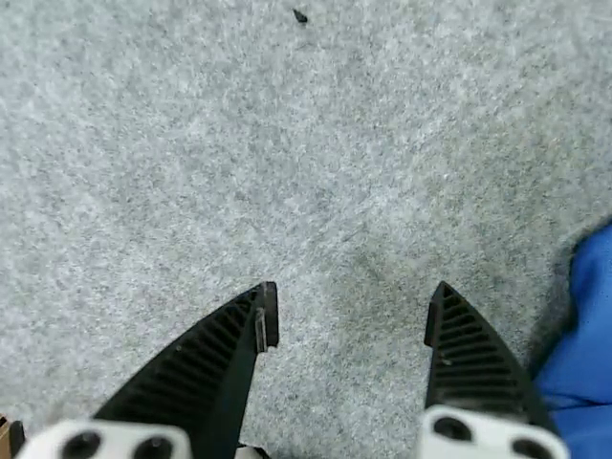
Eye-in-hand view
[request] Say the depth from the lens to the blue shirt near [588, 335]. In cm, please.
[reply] 18.3
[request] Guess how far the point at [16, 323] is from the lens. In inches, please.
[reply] 7.6
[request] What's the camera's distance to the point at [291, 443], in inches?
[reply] 8.2
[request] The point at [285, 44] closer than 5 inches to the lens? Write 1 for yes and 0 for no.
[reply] 0
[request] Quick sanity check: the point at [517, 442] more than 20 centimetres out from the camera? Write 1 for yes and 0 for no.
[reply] 0
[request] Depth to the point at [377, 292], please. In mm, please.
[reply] 193
